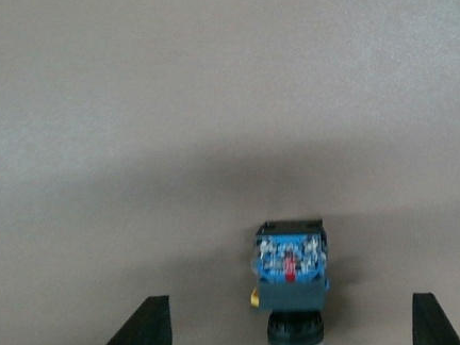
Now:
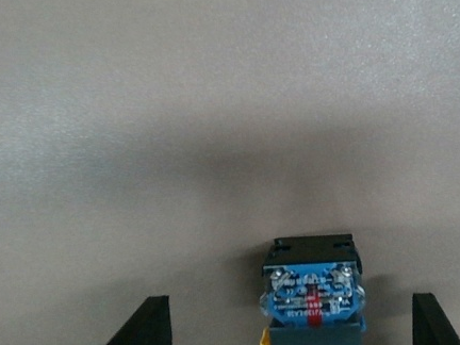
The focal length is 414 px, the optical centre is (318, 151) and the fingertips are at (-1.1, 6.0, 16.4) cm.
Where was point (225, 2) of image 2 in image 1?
[233, 48]
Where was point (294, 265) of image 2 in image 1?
[276, 236]
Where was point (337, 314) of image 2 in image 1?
[306, 274]
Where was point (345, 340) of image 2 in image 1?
[312, 293]
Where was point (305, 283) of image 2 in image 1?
[284, 250]
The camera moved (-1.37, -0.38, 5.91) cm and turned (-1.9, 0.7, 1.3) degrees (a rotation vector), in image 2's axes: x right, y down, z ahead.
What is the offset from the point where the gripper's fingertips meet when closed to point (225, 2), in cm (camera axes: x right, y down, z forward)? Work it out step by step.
In image 1: (233, 48)
Lens distortion: small
With the camera's turn undone = (233, 48) rotated by (1.9, -0.7, -1.3) degrees = (224, 35)
Shift in y = 35 - 2 = 33 px
Pixels from centre = 35 - 151 = -116 px
Depth = (focal length * move down - pixels from centre * move ahead) / shift = (414 * (-0.38) - (-116) * 5.91) / 33 = (-157.32 - (-685.56)) / 33 = 528.24 / 33 = 16.0 cm
Right of the camera = (x - centre x) * depth / focal length = (225 - 318) * 16.0 / 414 = -3.6 cm
Down from the camera = (y - centre y) * depth / focal length = (2 - 151) * 16.0 / 414 = -5.8 cm
From the fingertips = (right, down, depth) - fingertips = (-3.6, -5.8, 16.0) - (-1.1, 6.0, 16.4) = (-2.5, -11.8, -0.4) cm
Between the fingers? no
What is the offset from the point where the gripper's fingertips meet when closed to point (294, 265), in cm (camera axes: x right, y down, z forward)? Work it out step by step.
In image 1: (276, 236)
Lens distortion: small
With the camera's turn undone = (276, 236) rotated by (1.9, -0.7, -1.3) degrees = (273, 223)
Shift in y = 223 - 265 = -42 px
Pixels from centre = 223 - 151 = 72 px
Depth = (focal length * move down - pixels from centre * move ahead) / shift = (414 * (-0.38) - 72 * 5.91) / (-42) = (-157.32 - 425.52) / (-42) = -582.84 / (-42) = 13.9 cm
Right of the camera = (x - centre x) * depth / focal length = (294 - 318) * 13.9 / 414 = -0.8 cm
Down from the camera = (y - centre y) * depth / focal length = (265 - 151) * 13.9 / 414 = 3.8 cm
From the fingertips = (right, down, depth) - fingertips = (-0.8, 3.8, 13.9) - (-1.1, 6.0, 16.4) = (0.3, -2.2, -2.5) cm
Between the fingers? no
